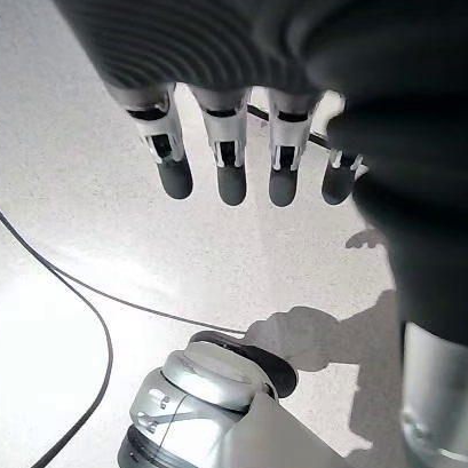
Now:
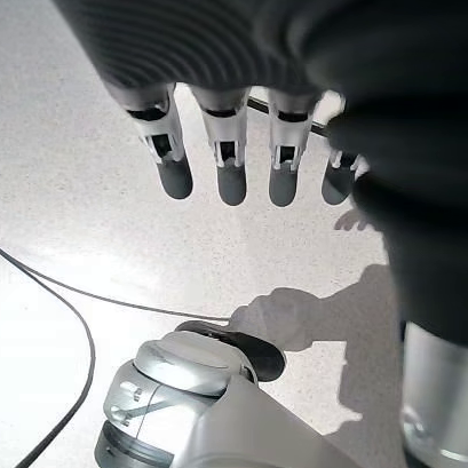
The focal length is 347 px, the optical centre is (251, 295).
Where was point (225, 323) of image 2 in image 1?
[241, 336]
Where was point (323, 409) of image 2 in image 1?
[333, 431]
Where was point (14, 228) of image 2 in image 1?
[45, 229]
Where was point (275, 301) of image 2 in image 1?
[292, 318]
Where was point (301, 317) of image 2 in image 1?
[317, 336]
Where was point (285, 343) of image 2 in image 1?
[299, 362]
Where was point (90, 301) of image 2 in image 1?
[112, 304]
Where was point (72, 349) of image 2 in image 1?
[90, 350]
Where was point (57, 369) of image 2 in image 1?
[74, 368]
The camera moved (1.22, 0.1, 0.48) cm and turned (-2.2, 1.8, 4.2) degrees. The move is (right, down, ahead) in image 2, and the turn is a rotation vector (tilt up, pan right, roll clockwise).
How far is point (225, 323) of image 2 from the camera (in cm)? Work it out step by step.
In image 1: (241, 336)
Lens distortion: small
Without the rotation = (241, 336) rotated by (2.2, -1.8, -4.2) degrees = (233, 324)
Parallax in x = 233 - 225 = 8 px, too small to triangulate
Estimated depth ~ 62.3 cm
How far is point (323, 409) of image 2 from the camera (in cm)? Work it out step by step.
In image 1: (333, 431)
Lens distortion: small
Without the rotation = (333, 431) rotated by (2.2, -1.8, -4.2) degrees = (330, 409)
Parallax in x = 330 - 323 = 7 px, too small to triangulate
Estimated depth ~ 64.6 cm
